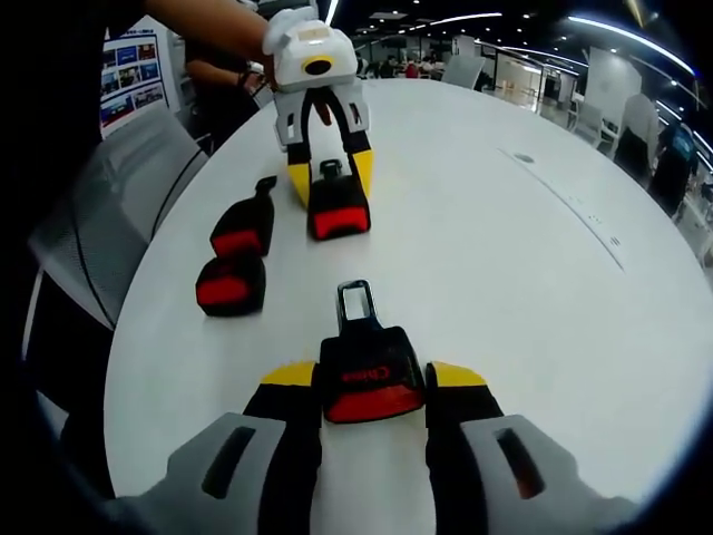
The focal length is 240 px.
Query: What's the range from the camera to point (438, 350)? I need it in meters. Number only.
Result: 0.130
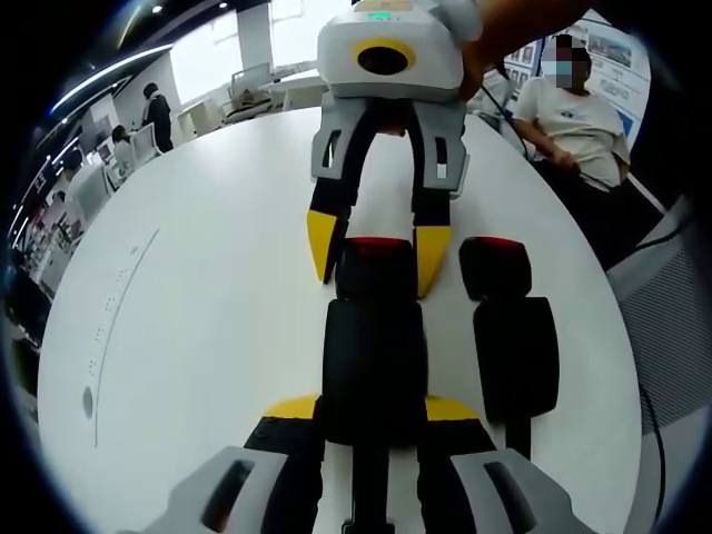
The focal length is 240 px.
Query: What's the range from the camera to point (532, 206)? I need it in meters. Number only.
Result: 0.232
